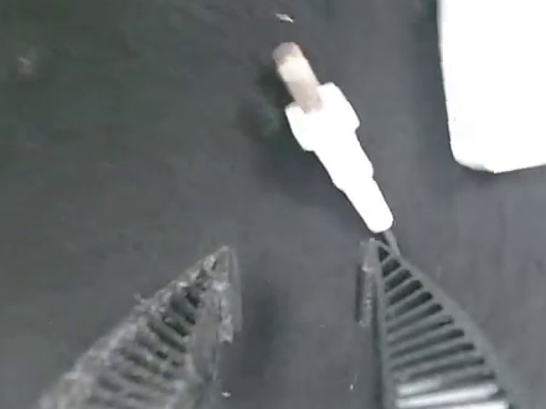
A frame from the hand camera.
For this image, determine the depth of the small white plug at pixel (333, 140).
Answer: 142 millimetres
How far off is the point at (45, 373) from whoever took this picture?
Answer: 150 millimetres
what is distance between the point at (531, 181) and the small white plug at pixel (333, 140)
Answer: 64 millimetres
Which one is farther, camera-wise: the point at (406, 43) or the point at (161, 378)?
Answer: the point at (406, 43)
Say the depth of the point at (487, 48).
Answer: 140 millimetres
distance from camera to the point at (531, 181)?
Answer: 162 millimetres
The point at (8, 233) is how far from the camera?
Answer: 141 millimetres
